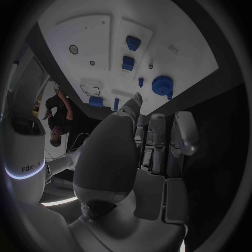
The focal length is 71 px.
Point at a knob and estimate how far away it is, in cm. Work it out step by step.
Position in the image: (163, 83)
Opposite edges: (162, 75), (162, 95)
Size in pixels = 95 - 75 = 20 px
True size ≈ 4.9 cm
Distance from the camera = focal length × true size / size in pixels = 71 × 4.9 / 20 = 17.4 cm
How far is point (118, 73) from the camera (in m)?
0.161
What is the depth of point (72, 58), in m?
0.114
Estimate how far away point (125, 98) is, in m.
0.255
